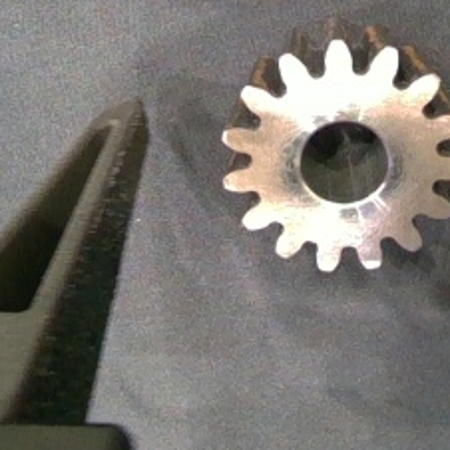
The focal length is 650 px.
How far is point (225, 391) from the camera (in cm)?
16.1
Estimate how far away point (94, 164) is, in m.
0.105
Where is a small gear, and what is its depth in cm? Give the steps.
Position in the image: (331, 186)
Opposite edges: (276, 222), (423, 65)
Span in the image = √((423 − 276)² + (222 − 65)²) = 215 px
Actual span ≈ 3.8 cm
Depth = focal length × actual span ÷ span in the image = 650 × 3.8 ÷ 215 = 11.5 cm
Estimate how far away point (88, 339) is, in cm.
8.6
